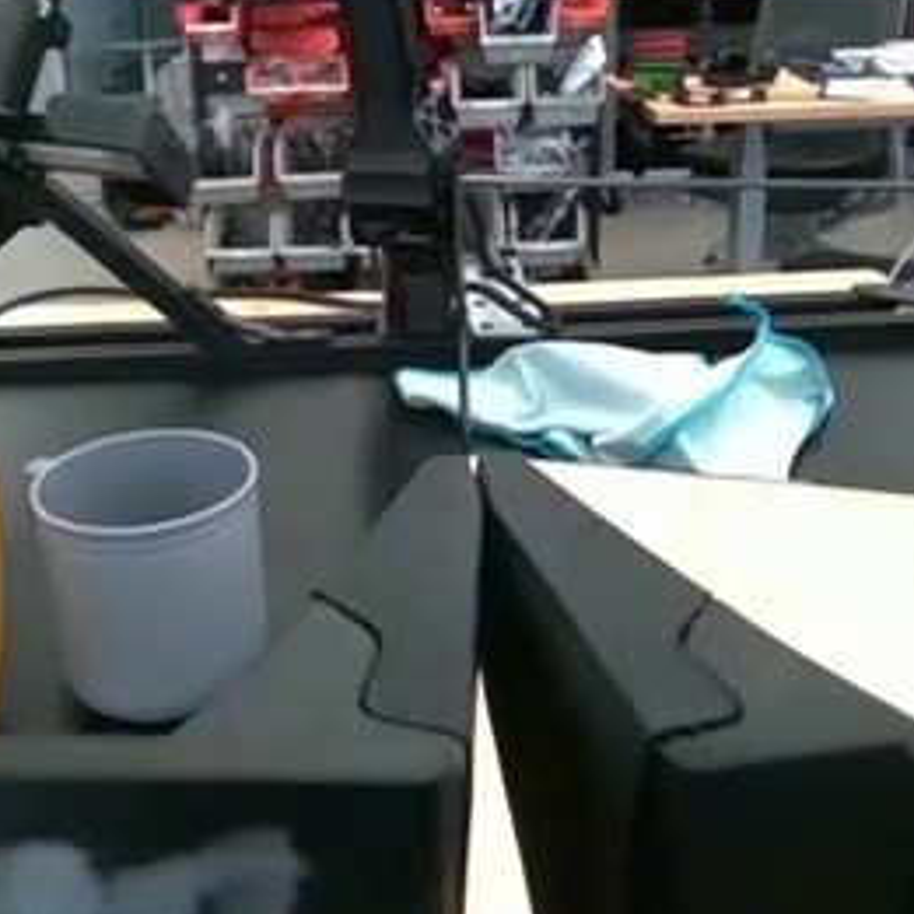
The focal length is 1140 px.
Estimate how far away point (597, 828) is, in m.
0.068
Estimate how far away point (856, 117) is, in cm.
210.9
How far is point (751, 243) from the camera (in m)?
2.545
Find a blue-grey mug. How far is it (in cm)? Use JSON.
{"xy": [152, 569], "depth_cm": 39.6}
